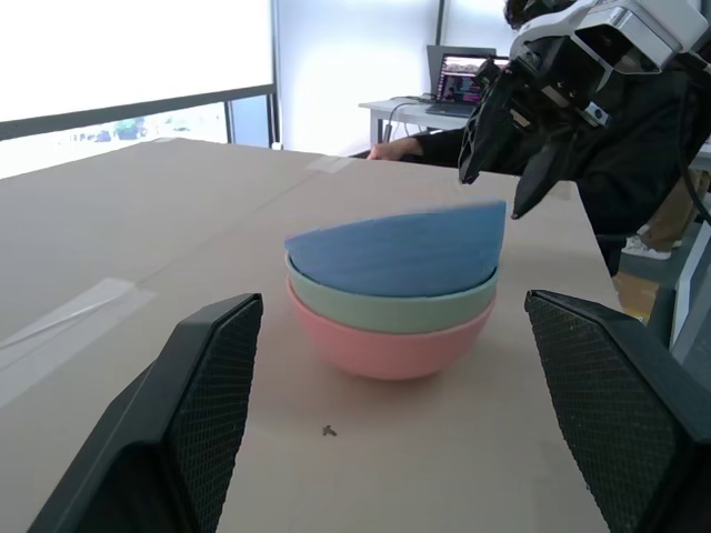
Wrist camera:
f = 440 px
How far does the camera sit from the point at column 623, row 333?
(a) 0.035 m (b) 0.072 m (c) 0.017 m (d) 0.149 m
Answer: (b)
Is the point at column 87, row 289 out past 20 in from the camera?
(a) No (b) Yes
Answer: (a)
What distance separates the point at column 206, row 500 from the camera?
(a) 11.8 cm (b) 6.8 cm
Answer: (b)
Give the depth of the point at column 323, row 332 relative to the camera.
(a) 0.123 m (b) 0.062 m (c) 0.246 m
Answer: (c)
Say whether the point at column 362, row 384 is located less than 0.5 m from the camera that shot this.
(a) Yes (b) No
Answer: (a)
